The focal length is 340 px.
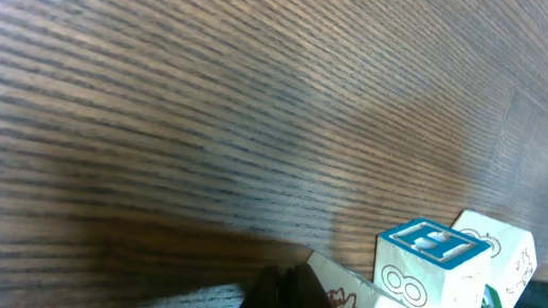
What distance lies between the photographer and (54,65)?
0.216 ft

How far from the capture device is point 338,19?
0.323ft

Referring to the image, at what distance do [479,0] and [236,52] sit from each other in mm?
111

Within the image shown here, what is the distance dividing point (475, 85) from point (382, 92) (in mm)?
60

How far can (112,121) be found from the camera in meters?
0.073

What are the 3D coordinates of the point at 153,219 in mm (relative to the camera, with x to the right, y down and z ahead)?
(-28, 15, 82)

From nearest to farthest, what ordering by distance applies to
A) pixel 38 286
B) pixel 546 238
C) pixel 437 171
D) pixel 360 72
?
pixel 38 286 → pixel 360 72 → pixel 437 171 → pixel 546 238

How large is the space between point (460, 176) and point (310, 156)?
9.2 centimetres

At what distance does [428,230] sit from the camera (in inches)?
5.17

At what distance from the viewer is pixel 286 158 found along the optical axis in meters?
0.099

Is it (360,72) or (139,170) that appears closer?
(139,170)

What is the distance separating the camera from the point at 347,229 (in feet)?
0.391

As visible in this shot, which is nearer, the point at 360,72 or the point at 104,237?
the point at 104,237

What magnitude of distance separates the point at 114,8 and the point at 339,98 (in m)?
0.064

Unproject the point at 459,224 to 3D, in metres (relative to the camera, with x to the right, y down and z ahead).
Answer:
(0.089, 0.034, 0.159)

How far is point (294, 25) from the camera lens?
3.59 inches

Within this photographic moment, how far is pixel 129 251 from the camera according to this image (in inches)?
3.16

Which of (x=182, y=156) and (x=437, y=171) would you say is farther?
(x=437, y=171)

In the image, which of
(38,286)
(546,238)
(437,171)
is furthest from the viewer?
(546,238)

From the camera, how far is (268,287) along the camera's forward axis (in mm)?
77

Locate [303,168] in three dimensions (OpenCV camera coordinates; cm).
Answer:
(0.9, 0.4, 10.3)

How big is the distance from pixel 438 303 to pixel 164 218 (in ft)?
0.294

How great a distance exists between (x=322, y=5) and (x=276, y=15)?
1.5 centimetres
